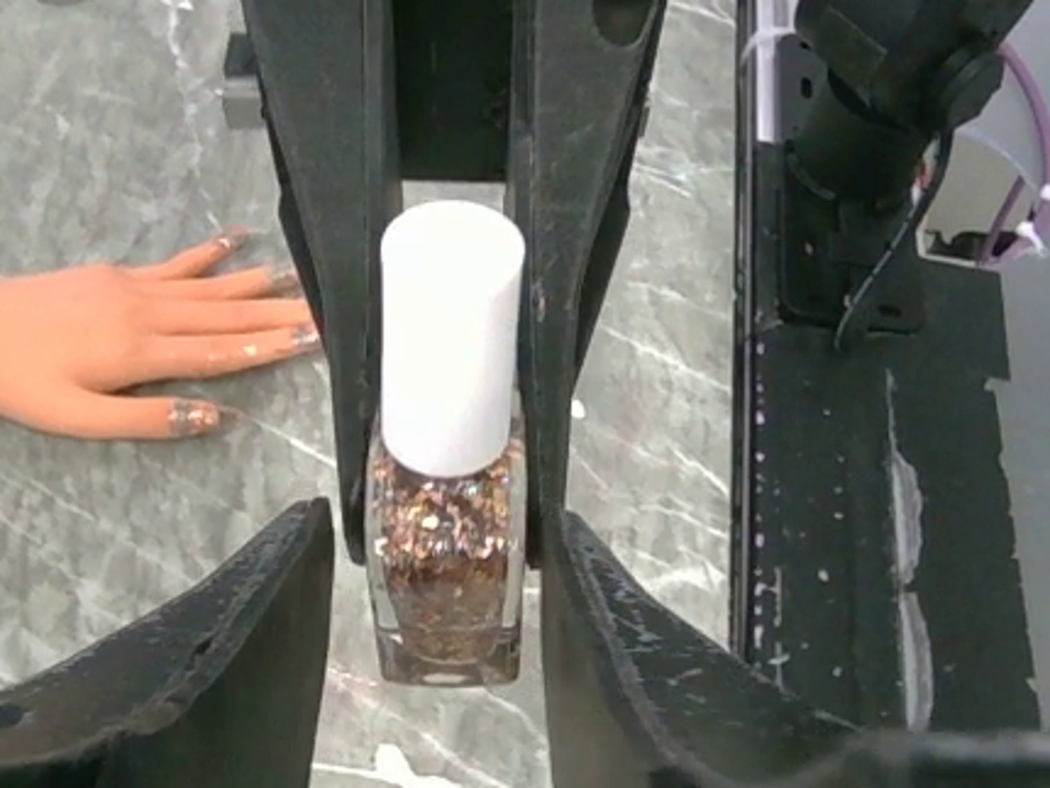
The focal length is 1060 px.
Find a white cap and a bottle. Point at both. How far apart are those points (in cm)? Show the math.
White cap: at (450, 240), depth: about 11.4 cm
Bottle: at (443, 447), depth: about 12.8 cm
Gap across the image: about 2.3 cm
Depth gap = 12.8 - 11.4 = 1.4 cm
Distance = sqrt(gap across the image^2 + depth gap^2) = sqrt(2.3^2 + 1.4^2) = 2.7 cm
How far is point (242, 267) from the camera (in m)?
0.509
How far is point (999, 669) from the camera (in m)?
0.428
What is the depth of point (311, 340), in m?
0.468
